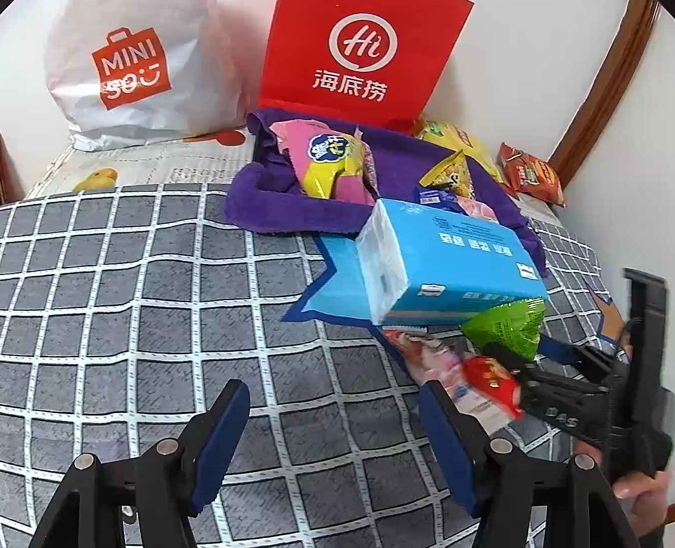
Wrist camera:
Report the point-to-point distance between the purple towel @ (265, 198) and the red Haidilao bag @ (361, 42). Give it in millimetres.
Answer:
The actual distance between the purple towel @ (265, 198) and the red Haidilao bag @ (361, 42) is close to 259 mm.
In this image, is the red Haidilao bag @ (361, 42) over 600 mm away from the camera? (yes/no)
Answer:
No
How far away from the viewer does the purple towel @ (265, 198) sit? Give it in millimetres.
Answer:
From where the picture was taken, the purple towel @ (265, 198) is about 231 mm away.
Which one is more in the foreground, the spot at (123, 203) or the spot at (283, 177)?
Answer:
In the comparison between the spot at (123, 203) and the spot at (283, 177), the closer to the camera is the spot at (123, 203).
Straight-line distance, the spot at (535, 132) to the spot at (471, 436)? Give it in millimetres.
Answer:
The spot at (535, 132) and the spot at (471, 436) are 749 mm apart.
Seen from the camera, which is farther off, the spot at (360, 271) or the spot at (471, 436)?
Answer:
Ranking the spot at (360, 271) and the spot at (471, 436) by depth, the farther comes out as the spot at (360, 271).
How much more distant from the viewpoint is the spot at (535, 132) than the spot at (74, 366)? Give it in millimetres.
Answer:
The distance from the camera to the spot at (535, 132) exceeds that to the spot at (74, 366) by 418 mm.
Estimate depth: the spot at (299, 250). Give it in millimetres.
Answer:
Relative to the camera, the spot at (299, 250) sits at a depth of 250 mm.
